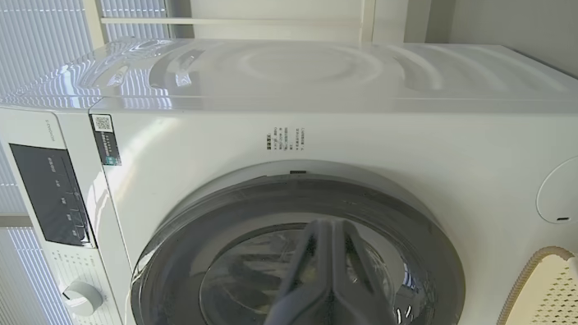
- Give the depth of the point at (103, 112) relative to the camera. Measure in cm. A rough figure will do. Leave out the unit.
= 46
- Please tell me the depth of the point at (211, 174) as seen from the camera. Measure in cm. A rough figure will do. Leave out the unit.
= 49
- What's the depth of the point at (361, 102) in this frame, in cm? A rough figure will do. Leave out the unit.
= 48
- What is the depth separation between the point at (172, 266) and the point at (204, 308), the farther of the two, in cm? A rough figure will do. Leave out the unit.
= 10
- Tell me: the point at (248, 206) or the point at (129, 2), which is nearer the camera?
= point at (248, 206)
